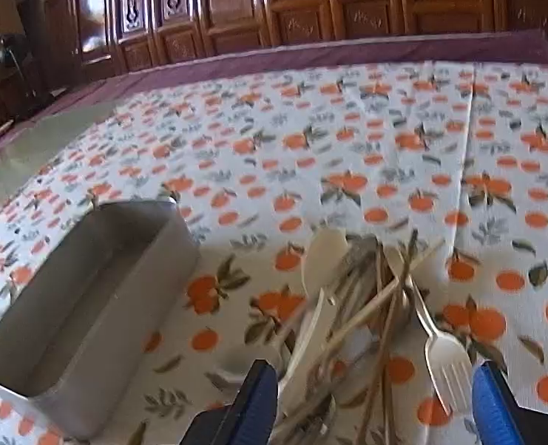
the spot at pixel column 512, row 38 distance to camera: 103.0 cm.
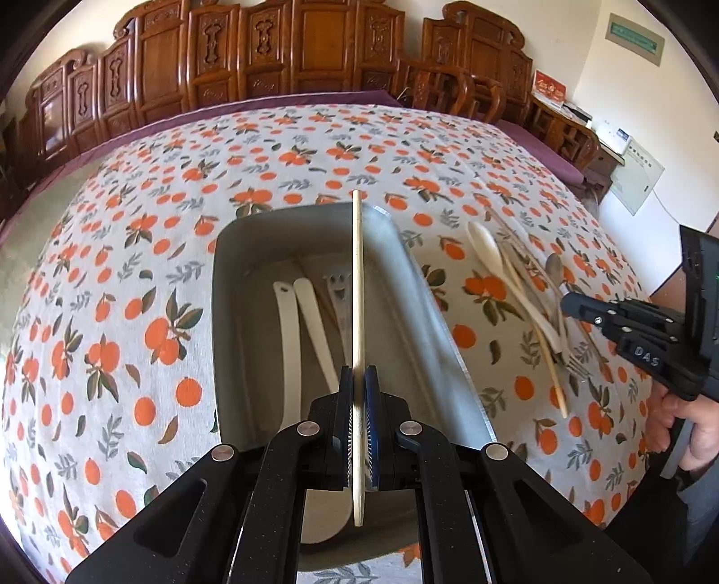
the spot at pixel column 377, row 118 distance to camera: 45.9 cm.
